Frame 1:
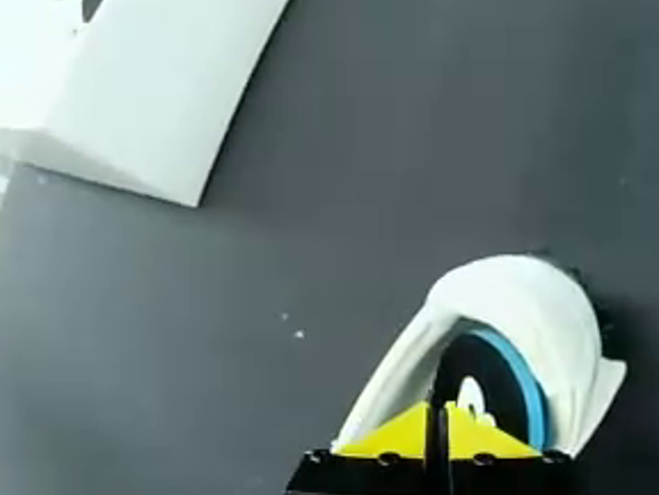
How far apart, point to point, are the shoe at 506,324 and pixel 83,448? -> roughly 37.6 centimeters
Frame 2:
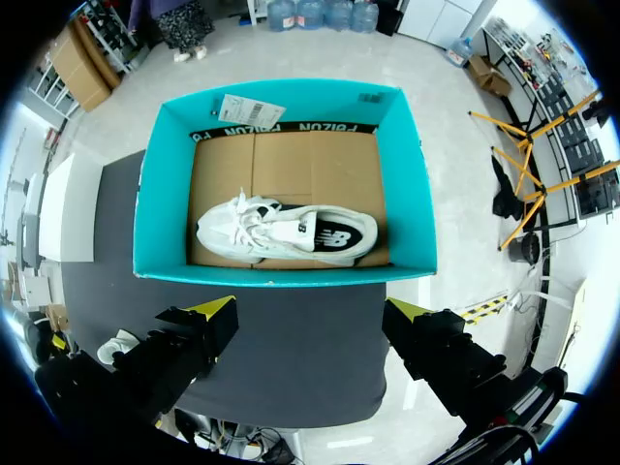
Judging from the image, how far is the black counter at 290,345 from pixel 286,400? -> roughly 15.2 centimeters
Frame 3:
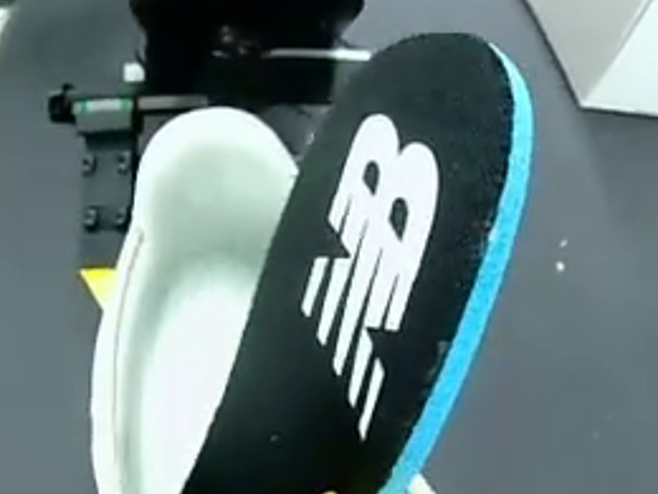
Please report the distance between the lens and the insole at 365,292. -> roughly 10.1 centimeters
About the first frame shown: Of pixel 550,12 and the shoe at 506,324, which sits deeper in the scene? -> pixel 550,12
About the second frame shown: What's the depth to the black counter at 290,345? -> roughly 34.5 centimeters
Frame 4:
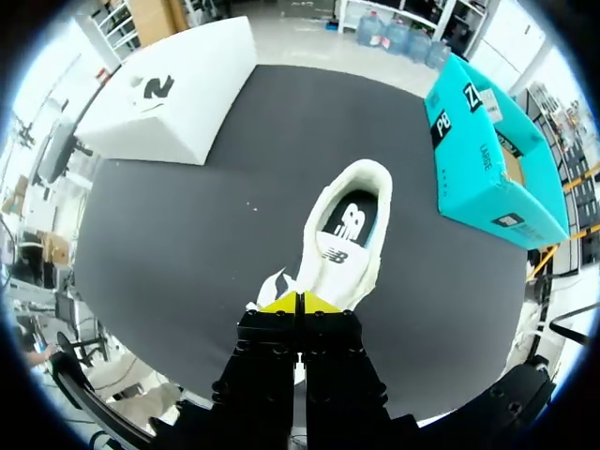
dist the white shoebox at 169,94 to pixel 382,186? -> roughly 27.1 centimeters
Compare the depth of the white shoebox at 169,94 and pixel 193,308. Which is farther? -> pixel 193,308
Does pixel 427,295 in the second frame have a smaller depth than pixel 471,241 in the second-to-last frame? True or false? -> false
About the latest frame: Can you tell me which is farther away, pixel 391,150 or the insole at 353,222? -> pixel 391,150
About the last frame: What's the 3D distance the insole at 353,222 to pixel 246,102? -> roughly 30.8 centimeters
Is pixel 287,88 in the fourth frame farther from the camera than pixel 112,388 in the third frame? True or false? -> true
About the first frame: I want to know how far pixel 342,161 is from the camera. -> roughly 29.5 centimeters
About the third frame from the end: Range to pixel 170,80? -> roughly 129.5 centimeters
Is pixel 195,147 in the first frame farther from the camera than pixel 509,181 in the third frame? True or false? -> true
